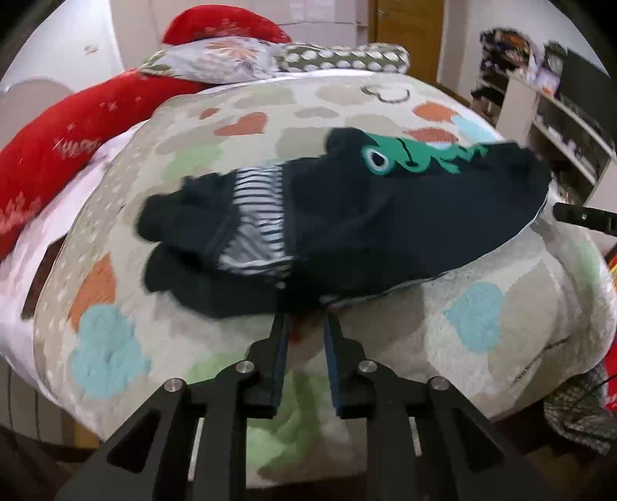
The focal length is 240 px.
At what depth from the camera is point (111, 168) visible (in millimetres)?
292

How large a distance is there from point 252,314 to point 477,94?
2.42m

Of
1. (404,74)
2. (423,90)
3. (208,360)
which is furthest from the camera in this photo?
(404,74)

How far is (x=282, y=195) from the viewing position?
172mm

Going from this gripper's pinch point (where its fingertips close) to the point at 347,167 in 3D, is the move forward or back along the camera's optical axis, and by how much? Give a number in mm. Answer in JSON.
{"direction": "forward", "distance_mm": 46}

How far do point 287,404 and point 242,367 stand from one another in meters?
0.07

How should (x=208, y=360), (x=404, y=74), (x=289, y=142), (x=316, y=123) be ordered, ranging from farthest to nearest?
(x=404, y=74) > (x=316, y=123) > (x=289, y=142) > (x=208, y=360)

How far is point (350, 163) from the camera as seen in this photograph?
7.05 inches

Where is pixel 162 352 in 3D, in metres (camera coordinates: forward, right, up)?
(0.135, -0.101, -0.066)

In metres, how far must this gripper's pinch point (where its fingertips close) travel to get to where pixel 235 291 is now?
0.04

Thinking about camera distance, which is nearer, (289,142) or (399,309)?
(399,309)

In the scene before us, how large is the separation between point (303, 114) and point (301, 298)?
0.32 metres

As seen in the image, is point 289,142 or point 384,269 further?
point 289,142

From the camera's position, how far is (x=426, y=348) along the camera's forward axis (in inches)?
5.21

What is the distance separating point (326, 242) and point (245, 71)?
0.65 meters

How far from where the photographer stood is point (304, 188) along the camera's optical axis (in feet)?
0.56

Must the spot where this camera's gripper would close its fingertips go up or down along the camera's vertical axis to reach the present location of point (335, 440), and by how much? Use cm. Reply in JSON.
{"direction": "down", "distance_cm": 7.2}

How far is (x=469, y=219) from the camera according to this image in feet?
0.55

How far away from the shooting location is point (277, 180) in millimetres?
180

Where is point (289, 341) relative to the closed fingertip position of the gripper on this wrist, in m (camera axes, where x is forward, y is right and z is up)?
(0.011, -0.010, -0.017)

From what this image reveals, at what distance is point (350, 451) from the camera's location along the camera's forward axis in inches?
4.08

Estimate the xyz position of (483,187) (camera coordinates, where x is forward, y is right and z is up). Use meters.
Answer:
(0.189, 0.185, 0.074)

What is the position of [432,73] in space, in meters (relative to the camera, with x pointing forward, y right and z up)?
(1.947, 1.579, 2.318)

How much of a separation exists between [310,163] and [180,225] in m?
0.11

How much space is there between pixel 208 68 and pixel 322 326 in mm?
715

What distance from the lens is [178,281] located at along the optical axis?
135mm
